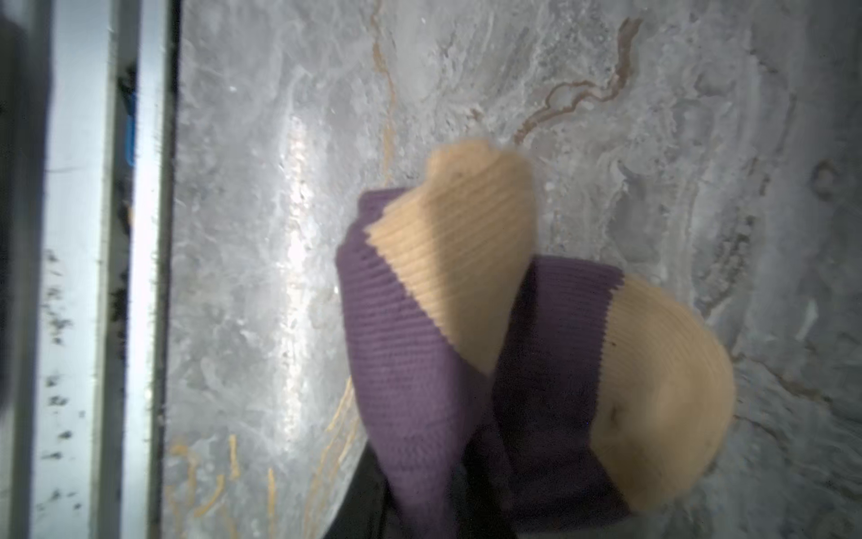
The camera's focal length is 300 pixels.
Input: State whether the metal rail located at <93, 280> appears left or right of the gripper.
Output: left
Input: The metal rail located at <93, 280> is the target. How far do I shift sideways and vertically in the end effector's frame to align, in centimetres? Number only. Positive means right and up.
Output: (-11.1, 3.5)
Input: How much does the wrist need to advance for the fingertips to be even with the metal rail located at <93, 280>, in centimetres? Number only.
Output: 3.1
